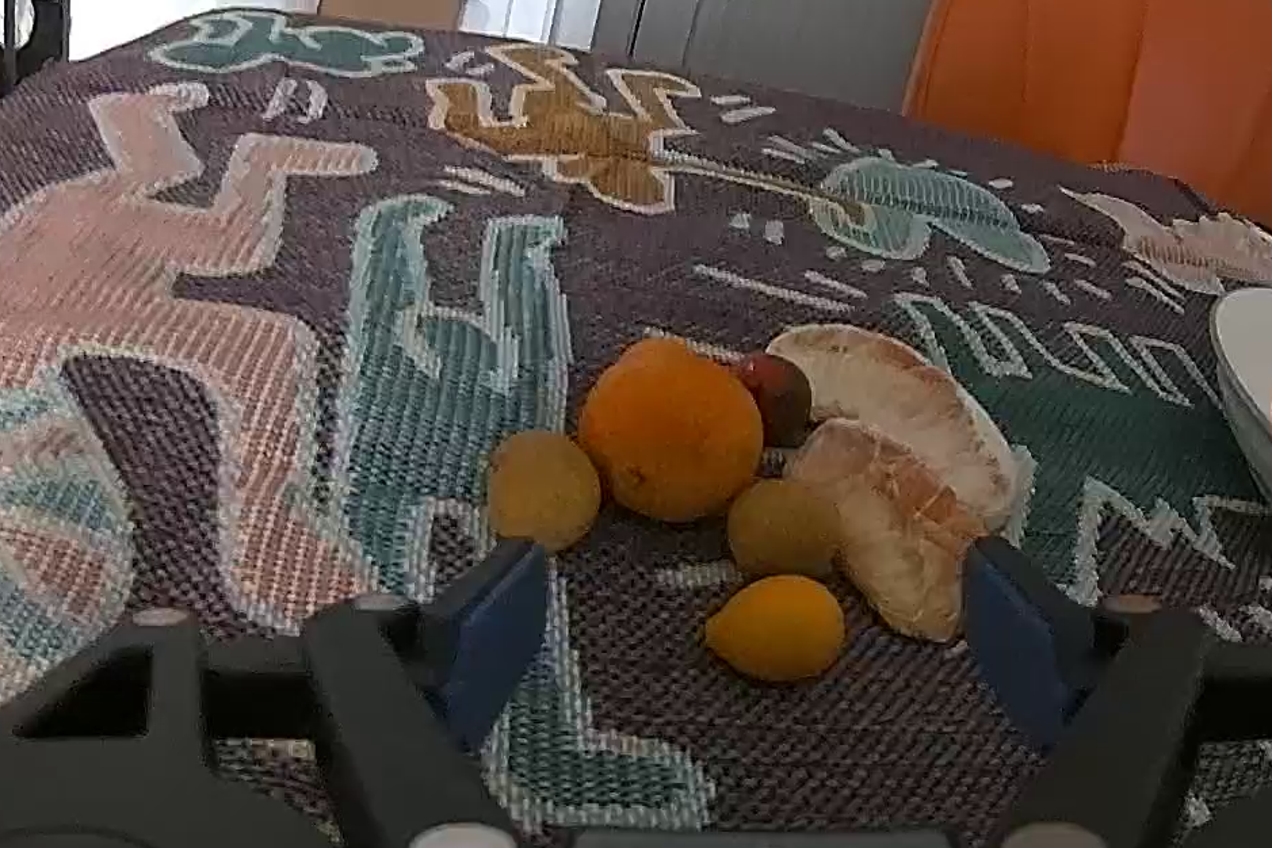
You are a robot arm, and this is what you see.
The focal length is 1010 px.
Input: Which side of the orange at pixel (671, 424) is the patterned cloth at pixel (203, 332) on in the image, left or right?
Output: left
Input: Does the orange at pixel (671, 424) measure wider than 0.024 m?
Output: Yes
